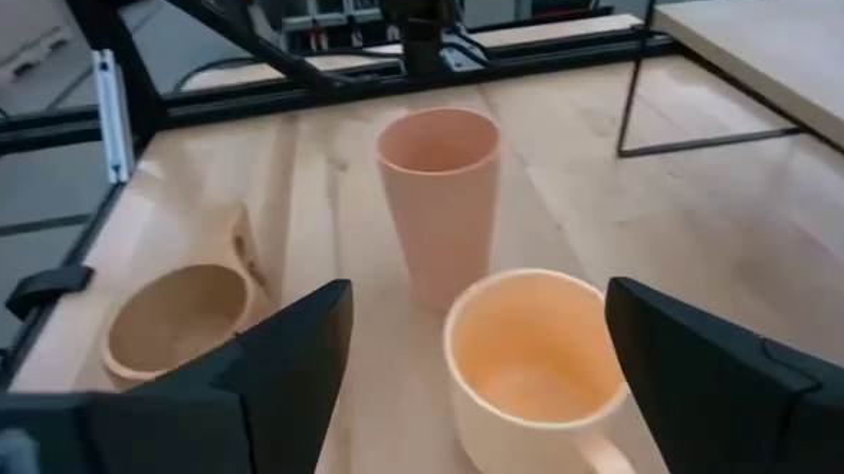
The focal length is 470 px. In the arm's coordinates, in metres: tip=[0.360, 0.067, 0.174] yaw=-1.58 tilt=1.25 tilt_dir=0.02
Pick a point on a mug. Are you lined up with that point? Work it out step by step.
Mug: pixel (538, 382)
Going straight down, the gripper lands: below the picture
Offset right in the picture ≈ 0.034 m
Offset up in the picture ≈ 0.080 m
Picture right, in the arm's axes = (cos(yaw), sin(yaw)) = (cos(-1.58), sin(-1.58)) = (-0.009, -1.000)
Picture up, in the arm's axes = (-sin(yaw), cos(yaw)) = (1.000, -0.009)
Move = offset right · picture right + offset up · picture up = 0.034 · (-0.009, -1.000) + 0.080 · (1.000, -0.009) = (0.080, -0.035) m
Goal = tip + move = (0.360, 0.067) + (0.080, -0.035) = (0.440, 0.032) m
Distance to move = √(0.080² + (-0.035)²) = 0.087 m
Lined up (within 0.02 m)? 0.087 ≥ 0.02, so no
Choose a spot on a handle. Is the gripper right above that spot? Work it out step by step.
Handle: pixel (601, 454)
Going straight down, the gripper lands: below the picture
Offset right in the picture ≈ 0.045 m
Offset up in the picture ≈ 0.009 m
Picture right, in the arm's axes = (cos(yaw), sin(yaw)) = (cos(-1.58), sin(-1.58)) = (-0.009, -1.000)
Picture up, in the arm's axes = (-sin(yaw), cos(yaw)) = (1.000, -0.009)
Move = offset right · picture right + offset up · picture up = 0.045 · (-0.009, -1.000) + 0.009 · (1.000, -0.009) = (0.009, -0.045) m
Goal = tip + move = (0.360, 0.067) + (0.009, -0.045) = (0.369, 0.022) m
Distance to move = √(0.009² + (-0.045)²) = 0.046 m
Lined up (within 0.02 m)? 0.046 ≥ 0.02, so no
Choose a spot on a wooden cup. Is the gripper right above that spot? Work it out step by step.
Wooden cup: pixel (439, 144)
Going straight down, the gripper lands: below the picture
Offset right in the picture ≈ -0.015 m
Offset up in the picture ≈ 0.202 m
Picture right, in the arm's axes = (cos(yaw), sin(yaw)) = (cos(-1.58), sin(-1.58)) = (-0.009, -1.000)
Picture up, in the arm's axes = (-sin(yaw), cos(yaw)) = (1.000, -0.009)
Move = offset right · picture right + offset up · picture up = -0.015 · (-0.009, -1.000) + 0.202 · (1.000, -0.009) = (0.202, 0.013) m
Goal = tip + move = (0.360, 0.067) + (0.202, 0.013) = (0.562, 0.080) m
Distance to move = √(0.202² + 0.013²) = 0.202 m
Lined up (within 0.02 m)? 0.202 ≥ 0.02, so no
